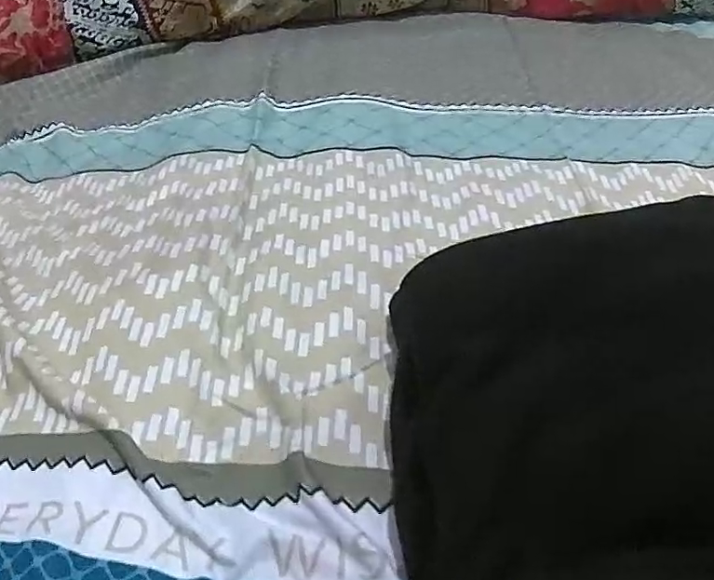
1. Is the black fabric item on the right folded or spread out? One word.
Folded
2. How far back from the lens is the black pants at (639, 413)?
0.220 m
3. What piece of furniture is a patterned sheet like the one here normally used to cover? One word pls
Bed
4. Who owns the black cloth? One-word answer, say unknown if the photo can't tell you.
Unknown
